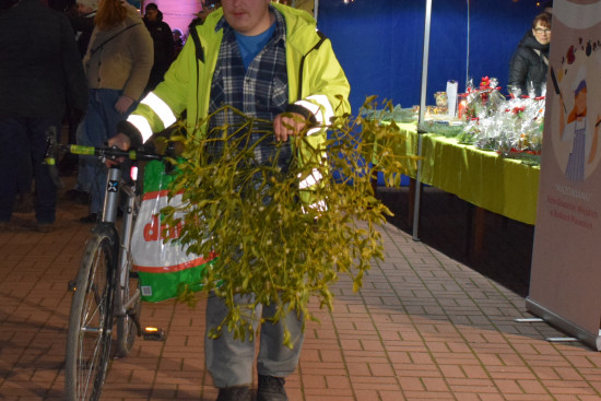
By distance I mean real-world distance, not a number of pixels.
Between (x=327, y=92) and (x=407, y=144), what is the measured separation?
4679 millimetres

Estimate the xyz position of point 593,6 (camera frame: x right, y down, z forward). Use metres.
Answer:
(1.63, -1.09, 5.85)

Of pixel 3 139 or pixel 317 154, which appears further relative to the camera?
pixel 3 139

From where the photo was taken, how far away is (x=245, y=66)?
4574 millimetres

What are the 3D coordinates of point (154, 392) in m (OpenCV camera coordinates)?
(-0.70, 0.92, 4.95)

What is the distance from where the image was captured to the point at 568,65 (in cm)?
612

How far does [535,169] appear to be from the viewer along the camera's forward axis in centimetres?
693

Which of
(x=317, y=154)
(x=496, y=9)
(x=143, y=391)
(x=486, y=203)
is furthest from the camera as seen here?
(x=496, y=9)

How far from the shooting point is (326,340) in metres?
5.95

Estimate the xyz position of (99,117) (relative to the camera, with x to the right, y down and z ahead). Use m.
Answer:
(-1.74, -0.72, 8.83)

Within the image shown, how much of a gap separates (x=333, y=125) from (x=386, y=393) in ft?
5.06

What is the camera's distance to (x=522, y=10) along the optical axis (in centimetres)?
1185

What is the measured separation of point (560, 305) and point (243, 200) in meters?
2.75

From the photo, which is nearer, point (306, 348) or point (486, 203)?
point (306, 348)

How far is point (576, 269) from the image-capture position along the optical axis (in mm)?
6028

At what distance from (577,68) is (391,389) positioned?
2.22 metres

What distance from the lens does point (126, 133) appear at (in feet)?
14.7

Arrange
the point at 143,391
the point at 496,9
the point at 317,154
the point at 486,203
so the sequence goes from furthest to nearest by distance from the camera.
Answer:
the point at 496,9 → the point at 486,203 → the point at 143,391 → the point at 317,154

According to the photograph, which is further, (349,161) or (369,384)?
(369,384)

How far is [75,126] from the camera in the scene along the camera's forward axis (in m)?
11.9

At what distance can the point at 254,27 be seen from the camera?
4.53 metres

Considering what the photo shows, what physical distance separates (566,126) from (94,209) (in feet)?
12.9

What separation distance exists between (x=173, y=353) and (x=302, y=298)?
161 cm
